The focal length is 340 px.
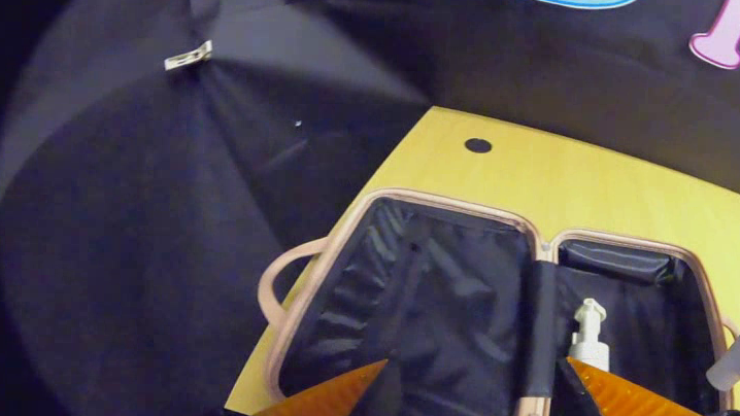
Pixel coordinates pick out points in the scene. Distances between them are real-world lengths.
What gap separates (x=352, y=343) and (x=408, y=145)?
47.5 cm

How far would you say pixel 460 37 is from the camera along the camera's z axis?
537 mm

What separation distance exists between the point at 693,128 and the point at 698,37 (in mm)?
243

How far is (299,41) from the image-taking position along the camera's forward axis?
611 millimetres

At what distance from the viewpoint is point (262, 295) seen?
338mm

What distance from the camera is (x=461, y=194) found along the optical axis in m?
0.545

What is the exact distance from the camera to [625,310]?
1.031 ft

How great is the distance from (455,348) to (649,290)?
0.989 feet

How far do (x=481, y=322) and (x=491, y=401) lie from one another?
0.092 m

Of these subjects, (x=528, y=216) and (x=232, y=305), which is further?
(x=232, y=305)

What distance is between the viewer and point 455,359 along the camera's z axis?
26.9 cm

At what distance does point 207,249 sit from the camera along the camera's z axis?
0.650 metres

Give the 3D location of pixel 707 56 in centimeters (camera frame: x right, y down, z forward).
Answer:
(53.2, -32.6, 28.8)

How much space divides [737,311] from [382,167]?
0.712 meters

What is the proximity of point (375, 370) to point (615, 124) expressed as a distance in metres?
0.692

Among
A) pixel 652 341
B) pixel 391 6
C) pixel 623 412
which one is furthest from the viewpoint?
pixel 391 6

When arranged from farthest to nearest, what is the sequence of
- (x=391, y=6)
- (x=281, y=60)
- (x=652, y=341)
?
(x=281, y=60)
(x=391, y=6)
(x=652, y=341)

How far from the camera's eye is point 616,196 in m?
0.505

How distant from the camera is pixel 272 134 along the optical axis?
2.299ft

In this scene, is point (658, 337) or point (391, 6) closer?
point (658, 337)

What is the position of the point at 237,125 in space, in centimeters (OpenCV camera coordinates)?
(-28.8, -18.6, 63.5)

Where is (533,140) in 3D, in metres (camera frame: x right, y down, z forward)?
(0.348, -0.174, 0.656)
